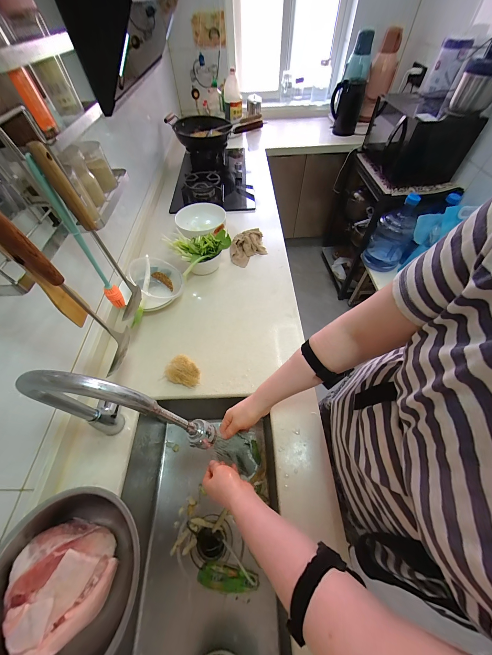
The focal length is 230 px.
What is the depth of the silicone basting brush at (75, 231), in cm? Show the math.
Edges: (24, 155), (122, 308)
True size across the view ≈ 33.6 cm
Apparent size = √((122 − 24)² + (308 − 155)²) = 182 px
Distance = focal length × true size ÷ apparent size = 230 × 33.6 ÷ 182 = 42.5 cm
